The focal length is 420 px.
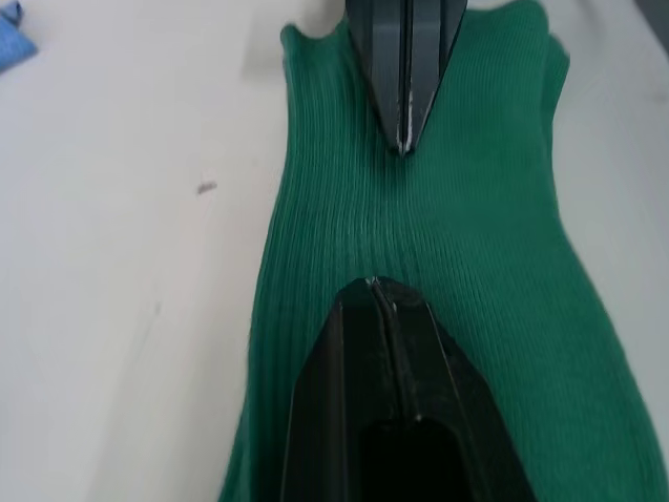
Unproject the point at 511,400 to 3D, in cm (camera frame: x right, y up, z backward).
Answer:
(3.5, -2.9, -8.0)

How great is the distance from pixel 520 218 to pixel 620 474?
0.188 ft

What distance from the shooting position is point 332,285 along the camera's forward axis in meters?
0.098

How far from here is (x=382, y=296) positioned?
80 mm

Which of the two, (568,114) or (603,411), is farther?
(568,114)

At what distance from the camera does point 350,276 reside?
0.099 meters

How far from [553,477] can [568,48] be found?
0.149 m

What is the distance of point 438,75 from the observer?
4.27 inches

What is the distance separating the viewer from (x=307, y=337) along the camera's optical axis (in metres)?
0.091

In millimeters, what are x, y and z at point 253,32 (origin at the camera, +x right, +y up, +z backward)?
(-36, 98, -186)

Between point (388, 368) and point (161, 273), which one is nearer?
point (388, 368)

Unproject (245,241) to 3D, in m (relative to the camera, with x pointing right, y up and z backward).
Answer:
(-0.025, 0.003, -0.118)

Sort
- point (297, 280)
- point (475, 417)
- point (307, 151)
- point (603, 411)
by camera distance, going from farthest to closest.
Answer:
point (307, 151)
point (297, 280)
point (603, 411)
point (475, 417)

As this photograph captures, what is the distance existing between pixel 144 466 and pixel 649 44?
8.21 inches

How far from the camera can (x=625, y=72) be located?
143 mm

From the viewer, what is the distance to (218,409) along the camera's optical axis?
9.4cm

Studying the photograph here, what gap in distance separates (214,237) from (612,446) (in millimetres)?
105

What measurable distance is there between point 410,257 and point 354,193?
0.97 inches

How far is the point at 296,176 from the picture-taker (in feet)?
0.390

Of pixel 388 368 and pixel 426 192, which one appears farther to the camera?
pixel 426 192

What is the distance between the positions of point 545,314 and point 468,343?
19 mm

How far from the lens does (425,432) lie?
2.17 inches

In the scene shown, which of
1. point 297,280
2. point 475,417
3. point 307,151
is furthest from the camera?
point 307,151
